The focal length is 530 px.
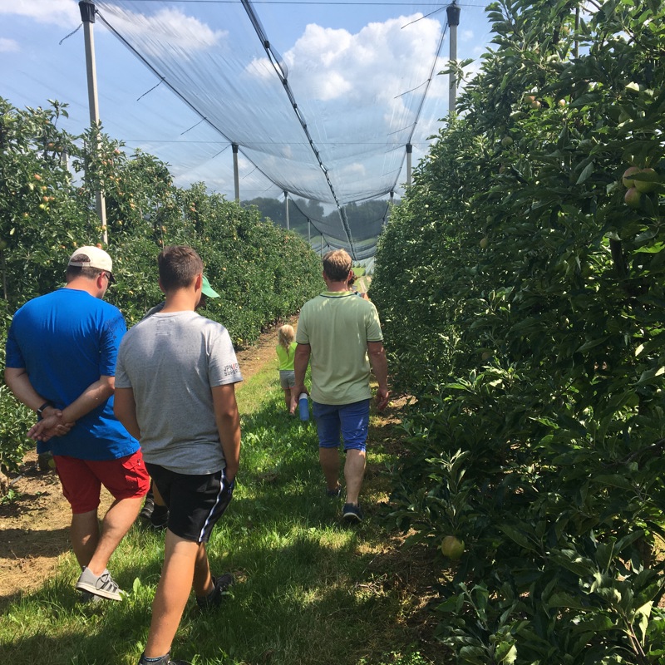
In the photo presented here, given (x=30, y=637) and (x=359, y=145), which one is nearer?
(x=30, y=637)

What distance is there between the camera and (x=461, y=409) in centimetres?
244

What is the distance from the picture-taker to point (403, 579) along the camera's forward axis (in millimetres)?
2834

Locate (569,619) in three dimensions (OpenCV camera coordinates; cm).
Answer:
(61, 73, 134)

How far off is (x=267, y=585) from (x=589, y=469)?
6.50 feet

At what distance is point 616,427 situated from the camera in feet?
4.59

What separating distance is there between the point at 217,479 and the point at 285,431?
3.46 metres

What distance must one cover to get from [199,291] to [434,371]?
2576mm

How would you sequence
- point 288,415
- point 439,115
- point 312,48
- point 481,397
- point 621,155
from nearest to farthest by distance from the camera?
point 621,155 → point 481,397 → point 288,415 → point 312,48 → point 439,115

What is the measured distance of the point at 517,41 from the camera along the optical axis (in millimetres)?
2059

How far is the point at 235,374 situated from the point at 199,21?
6102 millimetres

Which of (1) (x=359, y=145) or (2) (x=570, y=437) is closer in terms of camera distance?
(2) (x=570, y=437)

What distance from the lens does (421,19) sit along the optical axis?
7.50m

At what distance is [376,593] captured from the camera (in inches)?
106

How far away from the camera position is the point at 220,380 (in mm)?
2115

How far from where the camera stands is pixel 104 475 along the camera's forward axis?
2.78 m

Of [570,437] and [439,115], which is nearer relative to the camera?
[570,437]

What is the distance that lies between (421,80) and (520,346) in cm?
922

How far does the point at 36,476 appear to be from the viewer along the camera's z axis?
15.5 feet

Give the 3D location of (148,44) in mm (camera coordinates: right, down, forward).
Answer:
(-2481, -3881, 7102)

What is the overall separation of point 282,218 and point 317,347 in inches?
758

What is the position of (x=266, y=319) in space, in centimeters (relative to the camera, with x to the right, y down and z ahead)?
(-192, -37, 1529)

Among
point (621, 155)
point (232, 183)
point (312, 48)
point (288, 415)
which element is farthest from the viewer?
point (232, 183)
